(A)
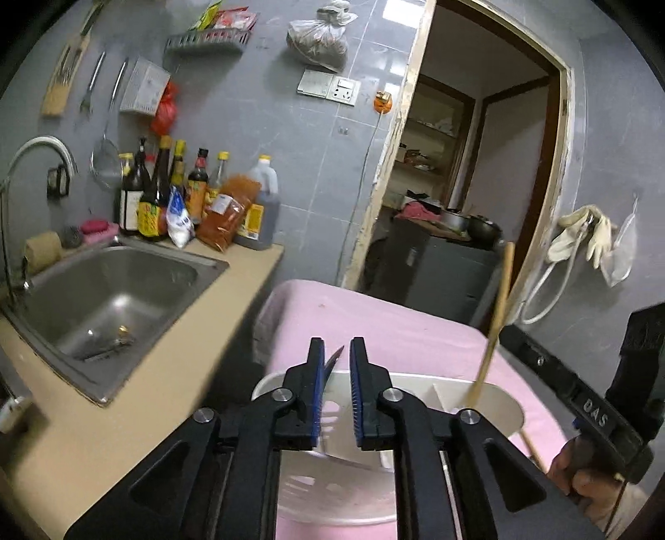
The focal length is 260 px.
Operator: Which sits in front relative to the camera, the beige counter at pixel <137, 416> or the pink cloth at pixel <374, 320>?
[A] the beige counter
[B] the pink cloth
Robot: A
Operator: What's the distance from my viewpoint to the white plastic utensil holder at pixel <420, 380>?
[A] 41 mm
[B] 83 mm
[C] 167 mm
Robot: C
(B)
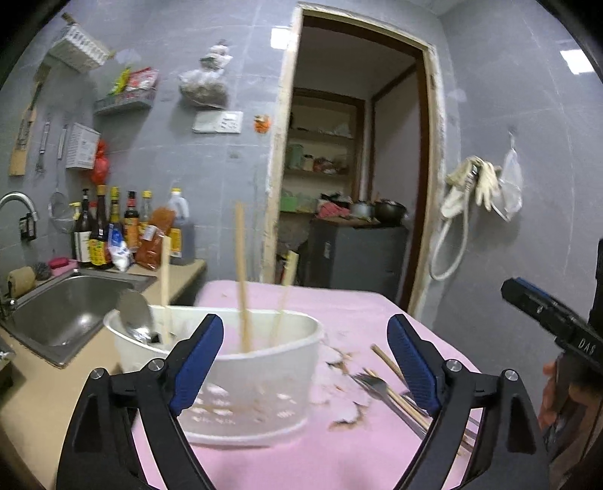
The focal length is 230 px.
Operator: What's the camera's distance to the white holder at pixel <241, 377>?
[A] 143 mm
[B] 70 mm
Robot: A
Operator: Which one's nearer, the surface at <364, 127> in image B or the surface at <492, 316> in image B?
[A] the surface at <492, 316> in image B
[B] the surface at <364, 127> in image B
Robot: A
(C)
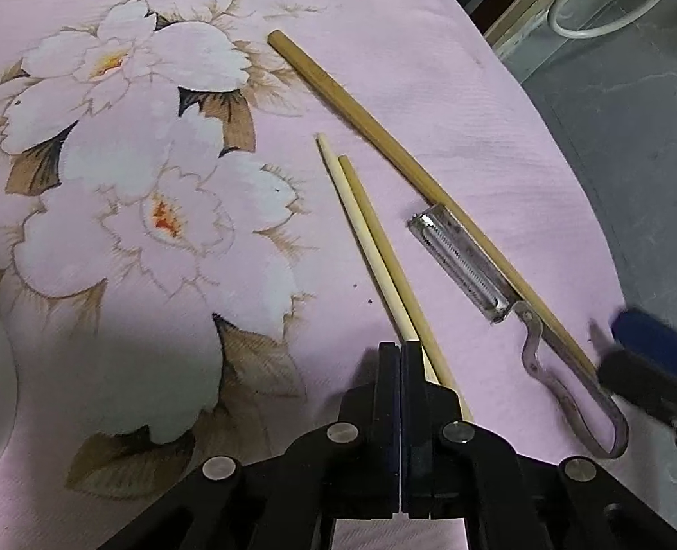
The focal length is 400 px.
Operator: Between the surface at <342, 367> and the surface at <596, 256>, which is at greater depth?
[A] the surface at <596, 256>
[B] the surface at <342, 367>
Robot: A
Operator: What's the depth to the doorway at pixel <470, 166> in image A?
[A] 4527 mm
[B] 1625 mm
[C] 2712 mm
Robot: B
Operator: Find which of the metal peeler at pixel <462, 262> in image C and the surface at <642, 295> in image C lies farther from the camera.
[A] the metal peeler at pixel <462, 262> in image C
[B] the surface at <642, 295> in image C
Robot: B
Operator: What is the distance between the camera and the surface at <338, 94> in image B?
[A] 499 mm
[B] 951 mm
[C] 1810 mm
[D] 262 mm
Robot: C
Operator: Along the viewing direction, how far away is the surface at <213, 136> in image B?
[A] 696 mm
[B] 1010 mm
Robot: A
